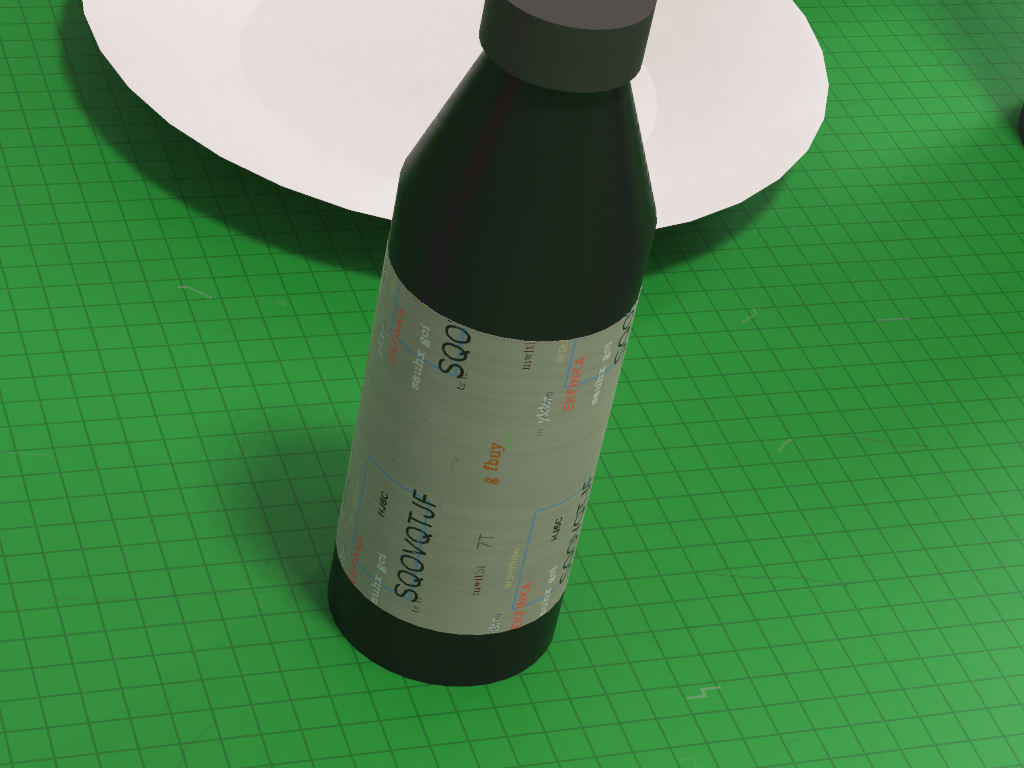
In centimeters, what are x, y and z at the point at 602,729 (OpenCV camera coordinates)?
(1.8, 7.1, 54.6)

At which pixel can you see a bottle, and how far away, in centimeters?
(497, 347), 49.3 centimeters

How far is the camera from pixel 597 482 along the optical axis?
607 millimetres

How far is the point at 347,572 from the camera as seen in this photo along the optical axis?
0.546 m

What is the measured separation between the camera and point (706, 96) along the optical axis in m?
0.728

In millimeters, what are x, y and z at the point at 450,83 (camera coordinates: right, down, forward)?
(-17, -81, 721)

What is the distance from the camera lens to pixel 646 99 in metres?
0.731

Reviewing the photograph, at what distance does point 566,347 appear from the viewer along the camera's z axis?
496mm

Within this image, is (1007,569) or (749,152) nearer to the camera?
(1007,569)

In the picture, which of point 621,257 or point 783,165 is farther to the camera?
point 783,165

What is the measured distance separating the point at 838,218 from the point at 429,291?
0.787 ft

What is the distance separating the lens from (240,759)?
1.714 feet

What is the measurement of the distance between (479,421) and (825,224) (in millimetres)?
226

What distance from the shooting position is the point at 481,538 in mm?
522

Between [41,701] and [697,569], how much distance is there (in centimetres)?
15.0

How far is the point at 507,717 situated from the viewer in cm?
54.4

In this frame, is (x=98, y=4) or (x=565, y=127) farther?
(x=98, y=4)

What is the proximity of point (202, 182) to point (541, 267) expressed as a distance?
0.686ft
